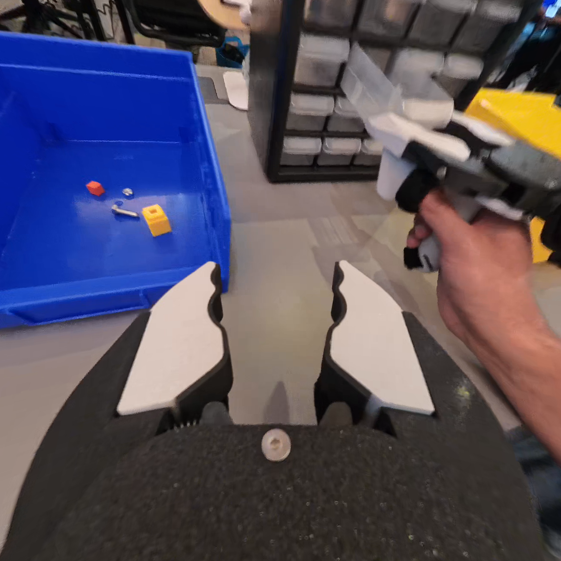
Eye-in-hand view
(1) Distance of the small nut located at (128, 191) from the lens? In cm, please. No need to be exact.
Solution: I'd estimate 28 centimeters.
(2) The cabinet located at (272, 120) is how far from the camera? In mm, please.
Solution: That's 272 millimeters.
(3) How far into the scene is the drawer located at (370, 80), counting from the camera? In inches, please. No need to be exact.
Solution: 9 inches, roughly.
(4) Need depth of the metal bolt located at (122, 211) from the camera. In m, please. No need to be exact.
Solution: Around 0.26 meters.
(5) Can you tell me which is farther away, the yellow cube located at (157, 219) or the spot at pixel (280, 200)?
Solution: It would be the spot at pixel (280, 200).
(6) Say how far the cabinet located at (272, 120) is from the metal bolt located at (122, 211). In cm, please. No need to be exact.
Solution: It comes to 20 centimeters.
